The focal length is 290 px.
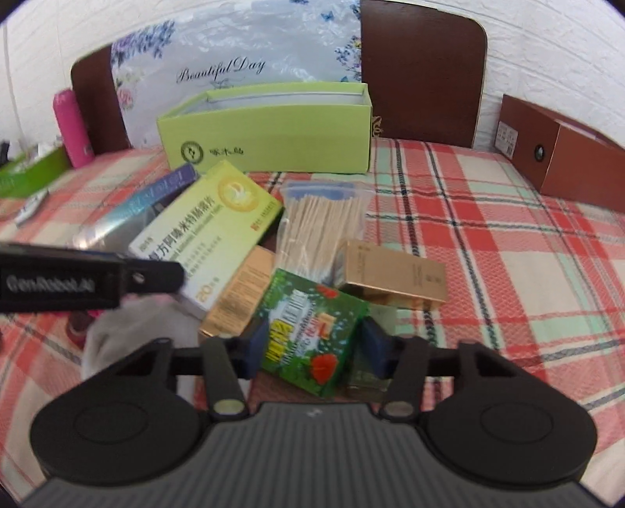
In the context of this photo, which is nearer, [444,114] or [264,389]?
[264,389]

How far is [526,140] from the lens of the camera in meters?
0.334

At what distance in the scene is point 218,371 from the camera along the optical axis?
7.2 cm

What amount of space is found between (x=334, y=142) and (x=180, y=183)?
0.186m

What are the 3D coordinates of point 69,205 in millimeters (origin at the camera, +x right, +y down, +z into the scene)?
(-404, -78, 350)

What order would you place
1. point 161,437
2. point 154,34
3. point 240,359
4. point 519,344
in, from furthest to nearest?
1. point 154,34
2. point 519,344
3. point 240,359
4. point 161,437

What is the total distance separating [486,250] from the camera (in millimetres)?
249

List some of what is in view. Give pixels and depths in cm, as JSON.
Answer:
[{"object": "gold carton", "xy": [391, 274], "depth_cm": 18.2}, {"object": "green packet", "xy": [313, 331], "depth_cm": 13.3}]

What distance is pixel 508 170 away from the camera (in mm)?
364

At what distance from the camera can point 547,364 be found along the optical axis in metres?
0.154

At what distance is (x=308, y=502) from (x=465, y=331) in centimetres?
19.3

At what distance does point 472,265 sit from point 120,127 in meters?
0.687

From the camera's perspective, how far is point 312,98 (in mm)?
426

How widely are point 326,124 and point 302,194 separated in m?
0.126

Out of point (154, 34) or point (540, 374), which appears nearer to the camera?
point (540, 374)

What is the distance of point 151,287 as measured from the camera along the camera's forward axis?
4.50 inches

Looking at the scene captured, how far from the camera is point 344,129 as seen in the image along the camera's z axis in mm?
309

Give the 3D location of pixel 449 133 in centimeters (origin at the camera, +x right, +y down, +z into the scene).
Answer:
(23.9, -20.9, 43.9)
